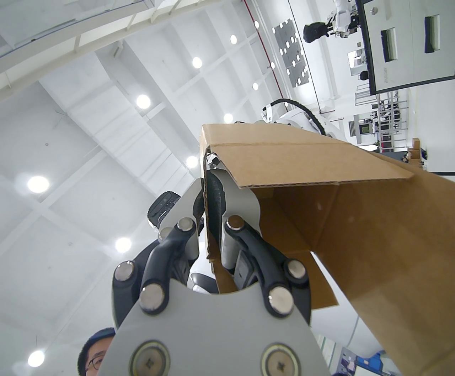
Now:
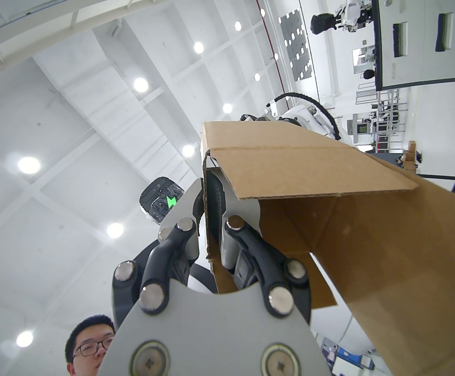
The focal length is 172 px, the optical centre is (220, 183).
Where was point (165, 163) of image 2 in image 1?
[170, 175]
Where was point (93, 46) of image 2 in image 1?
[96, 67]
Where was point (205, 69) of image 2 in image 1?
[204, 82]
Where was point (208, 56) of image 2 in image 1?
[206, 69]
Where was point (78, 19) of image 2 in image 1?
[80, 43]
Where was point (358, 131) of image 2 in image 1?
[361, 132]
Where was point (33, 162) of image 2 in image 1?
[42, 181]
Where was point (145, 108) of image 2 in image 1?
[148, 123]
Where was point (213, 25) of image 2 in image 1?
[209, 40]
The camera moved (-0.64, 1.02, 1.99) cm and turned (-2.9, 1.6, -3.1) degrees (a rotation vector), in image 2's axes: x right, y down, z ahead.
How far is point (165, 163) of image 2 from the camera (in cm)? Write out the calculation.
In image 1: (170, 175)
Lens distortion: small
Corrected for the turn = (170, 175) rotated by (2.9, -1.6, 3.1) degrees = (165, 163)
Shift in x = 165 - 165 = 0 px, too small to triangulate
Depth: about 369.3 cm
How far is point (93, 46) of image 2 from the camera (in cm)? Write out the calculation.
In image 1: (96, 67)
Lens distortion: too large to triangulate
Depth: about 281.3 cm
